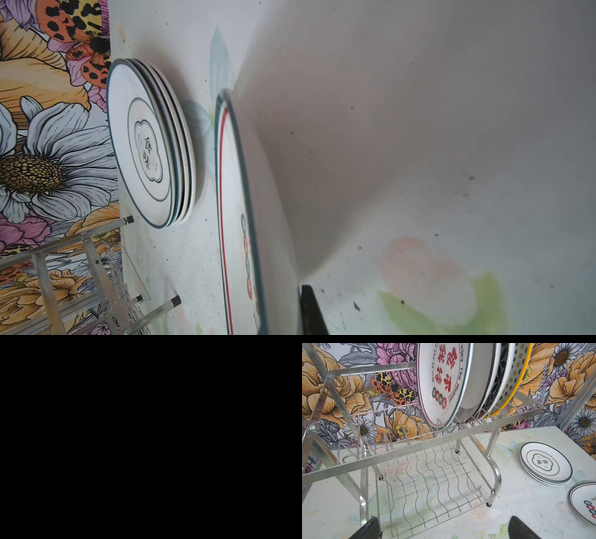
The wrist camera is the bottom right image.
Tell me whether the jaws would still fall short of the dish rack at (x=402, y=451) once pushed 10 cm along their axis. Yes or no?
no
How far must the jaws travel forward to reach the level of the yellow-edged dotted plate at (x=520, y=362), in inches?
5.0 in along the approach axis.
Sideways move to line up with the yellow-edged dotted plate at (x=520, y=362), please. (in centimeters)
9.4 cm to the right.
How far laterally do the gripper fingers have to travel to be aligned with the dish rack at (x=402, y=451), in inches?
Best guess: 1.7 in to the left.
